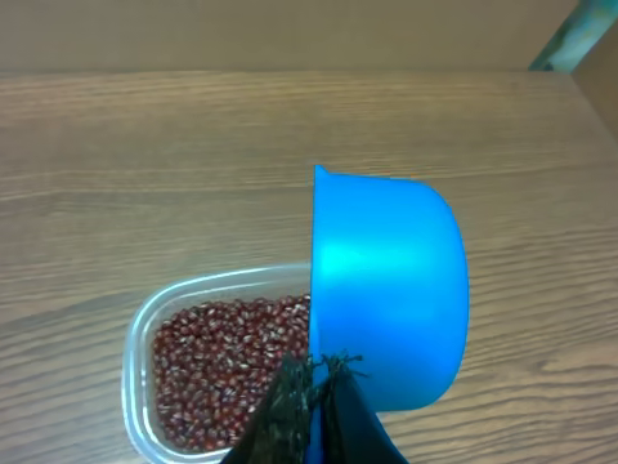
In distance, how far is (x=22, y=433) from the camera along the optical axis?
0.283 metres

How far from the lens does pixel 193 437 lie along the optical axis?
0.240m

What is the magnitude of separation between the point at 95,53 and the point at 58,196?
16.3 cm

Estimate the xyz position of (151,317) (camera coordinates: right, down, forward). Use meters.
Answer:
(-0.098, 0.053, 0.263)

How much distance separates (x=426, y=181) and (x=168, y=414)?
32.4 cm

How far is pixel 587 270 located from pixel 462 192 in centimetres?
14.7

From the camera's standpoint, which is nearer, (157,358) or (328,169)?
(157,358)

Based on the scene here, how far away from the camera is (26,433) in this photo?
11.15 inches

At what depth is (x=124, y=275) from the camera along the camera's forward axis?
344mm

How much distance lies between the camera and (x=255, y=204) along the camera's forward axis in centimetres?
39.3

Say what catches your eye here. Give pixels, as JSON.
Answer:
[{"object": "small blue scoop", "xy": [386, 297]}]

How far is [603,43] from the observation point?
20.61 inches

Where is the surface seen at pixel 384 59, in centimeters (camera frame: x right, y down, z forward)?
(9.3, -21.1, 50.6)

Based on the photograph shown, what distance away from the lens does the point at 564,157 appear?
0.487m

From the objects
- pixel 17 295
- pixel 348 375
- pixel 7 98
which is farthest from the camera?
pixel 7 98

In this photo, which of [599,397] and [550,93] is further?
[550,93]

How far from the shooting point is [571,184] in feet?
1.529

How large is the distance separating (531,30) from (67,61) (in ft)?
1.755
